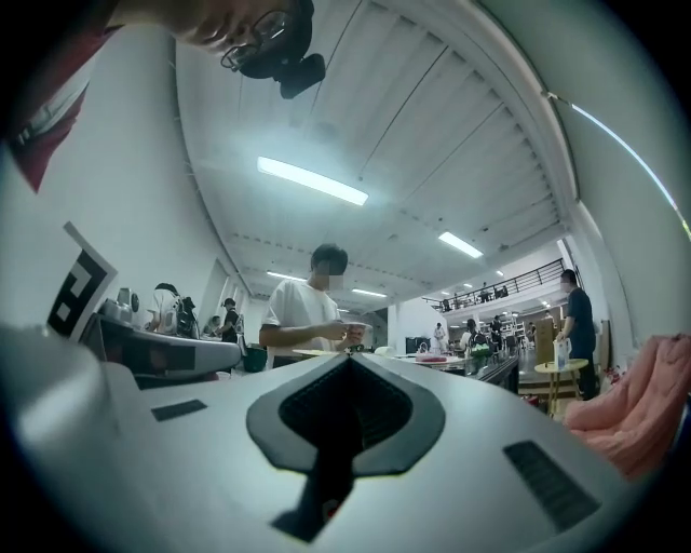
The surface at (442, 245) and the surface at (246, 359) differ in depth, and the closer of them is the surface at (442, 245).
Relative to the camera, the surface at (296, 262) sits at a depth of 392 cm.
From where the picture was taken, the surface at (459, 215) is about 211 cm away.
